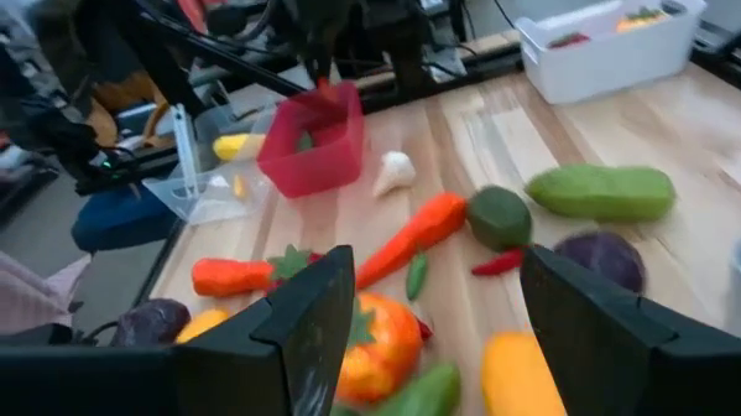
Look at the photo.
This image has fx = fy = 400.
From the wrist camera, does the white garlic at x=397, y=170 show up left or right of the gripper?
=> left
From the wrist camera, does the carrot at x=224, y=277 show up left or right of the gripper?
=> left
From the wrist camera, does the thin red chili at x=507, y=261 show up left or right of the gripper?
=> right
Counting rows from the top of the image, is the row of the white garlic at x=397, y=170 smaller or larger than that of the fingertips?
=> smaller
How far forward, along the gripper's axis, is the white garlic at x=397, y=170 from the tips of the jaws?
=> around 361 mm
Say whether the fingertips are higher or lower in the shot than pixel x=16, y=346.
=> higher
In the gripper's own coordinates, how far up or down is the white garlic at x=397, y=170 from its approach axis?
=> down: 84 mm
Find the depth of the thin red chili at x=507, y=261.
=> around 357 mm
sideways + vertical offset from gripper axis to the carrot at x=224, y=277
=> left: 196 mm, down: 170 mm
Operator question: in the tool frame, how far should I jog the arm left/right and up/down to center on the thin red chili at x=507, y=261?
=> right: 82 mm, down: 126 mm
